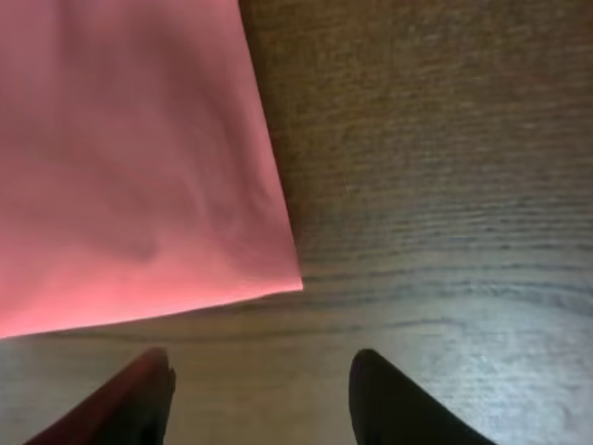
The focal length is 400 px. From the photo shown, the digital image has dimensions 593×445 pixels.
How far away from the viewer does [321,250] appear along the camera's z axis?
0.436 feet

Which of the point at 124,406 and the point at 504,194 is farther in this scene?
the point at 504,194

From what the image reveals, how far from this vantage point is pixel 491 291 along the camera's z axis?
13.5 centimetres

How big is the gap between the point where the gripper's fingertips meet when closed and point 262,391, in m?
0.058

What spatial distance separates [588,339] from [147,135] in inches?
6.17

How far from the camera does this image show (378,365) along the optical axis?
0.272ft

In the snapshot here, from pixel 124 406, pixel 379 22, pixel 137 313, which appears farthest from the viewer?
pixel 137 313

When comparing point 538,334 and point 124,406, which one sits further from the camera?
point 538,334

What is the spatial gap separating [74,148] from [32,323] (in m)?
0.068

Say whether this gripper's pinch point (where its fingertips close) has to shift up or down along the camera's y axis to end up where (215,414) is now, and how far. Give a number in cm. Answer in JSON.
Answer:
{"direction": "down", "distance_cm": 3.8}

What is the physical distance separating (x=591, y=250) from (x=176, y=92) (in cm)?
13.7

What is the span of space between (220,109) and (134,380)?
83 millimetres

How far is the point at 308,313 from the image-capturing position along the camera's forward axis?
0.453 ft

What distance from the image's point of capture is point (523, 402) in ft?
0.469

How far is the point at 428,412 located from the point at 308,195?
0.077 meters

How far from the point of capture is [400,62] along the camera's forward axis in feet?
0.392

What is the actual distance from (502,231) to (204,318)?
0.101m

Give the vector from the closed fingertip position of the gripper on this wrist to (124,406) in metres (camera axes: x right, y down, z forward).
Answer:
(-0.019, -0.004, -0.031)

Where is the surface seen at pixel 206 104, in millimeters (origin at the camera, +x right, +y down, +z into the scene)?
(-28, -37, 123)

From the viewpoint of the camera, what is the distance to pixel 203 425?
0.492 ft

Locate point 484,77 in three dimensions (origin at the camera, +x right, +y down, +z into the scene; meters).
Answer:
(0.054, -0.042, 0.120)

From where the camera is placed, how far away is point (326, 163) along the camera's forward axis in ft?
0.416

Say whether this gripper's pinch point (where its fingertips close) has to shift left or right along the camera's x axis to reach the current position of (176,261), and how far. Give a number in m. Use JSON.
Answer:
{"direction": "left", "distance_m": 0.032}

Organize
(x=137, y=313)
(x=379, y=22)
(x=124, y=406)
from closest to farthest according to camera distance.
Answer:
(x=124, y=406), (x=379, y=22), (x=137, y=313)

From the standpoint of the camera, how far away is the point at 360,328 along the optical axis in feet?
0.455

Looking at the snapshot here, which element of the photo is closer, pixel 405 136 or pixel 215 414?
pixel 405 136

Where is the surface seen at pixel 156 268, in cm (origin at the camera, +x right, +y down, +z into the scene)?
(-4.8, 1.6, 13.5)
